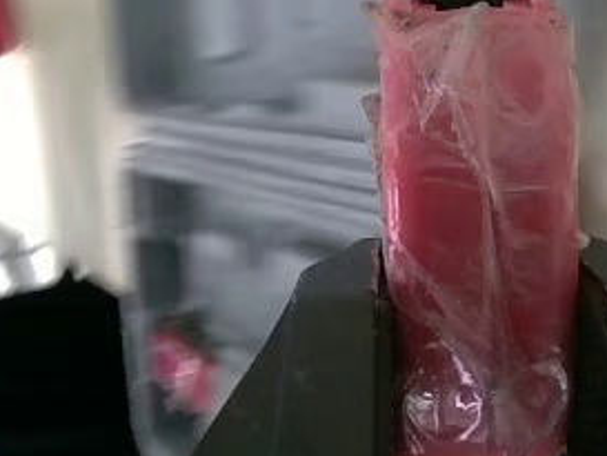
**Estimate depth: the red tape measure at (474, 241).
A) 152 mm B) 76 mm**
B

**Estimate depth: pixel (523, 363).
A) 78 mm B) 55 mm**
A

**Estimate depth: pixel (530, 36).
A) 74 mm B) 36 mm**
A

**Estimate depth: pixel (347, 341).
A) 74 mm B) 24 mm C) 14 mm D) 42 mm**
A

**Estimate depth: pixel (152, 294).
A) 197 mm B) 331 mm**
B

**Estimate depth: pixel (448, 38).
A) 75 mm B) 52 mm**
A

